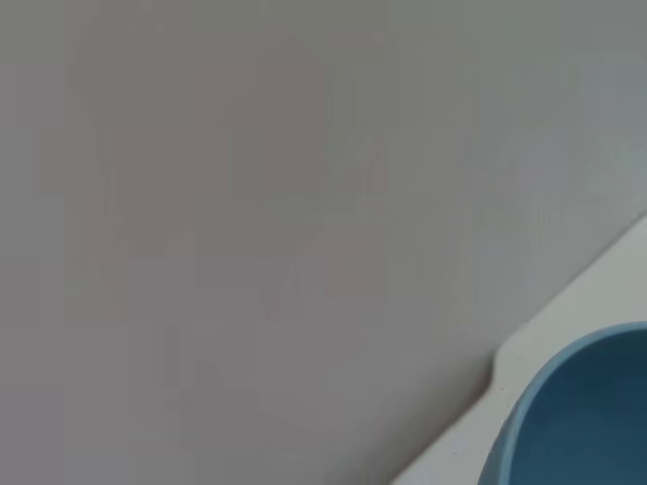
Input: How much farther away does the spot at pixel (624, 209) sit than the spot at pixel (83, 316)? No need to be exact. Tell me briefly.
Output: By about 29 cm.
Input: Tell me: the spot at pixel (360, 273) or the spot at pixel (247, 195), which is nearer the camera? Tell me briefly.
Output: The spot at pixel (247, 195) is nearer.
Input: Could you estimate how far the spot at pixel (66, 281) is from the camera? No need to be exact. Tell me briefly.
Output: Estimated at 26 cm.
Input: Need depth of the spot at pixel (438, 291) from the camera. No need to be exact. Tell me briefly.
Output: It's about 41 cm away.
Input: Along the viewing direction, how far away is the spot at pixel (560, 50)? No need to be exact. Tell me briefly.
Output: About 44 cm.
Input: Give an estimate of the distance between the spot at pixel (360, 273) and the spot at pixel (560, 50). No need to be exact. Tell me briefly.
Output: Roughly 23 cm in a straight line.
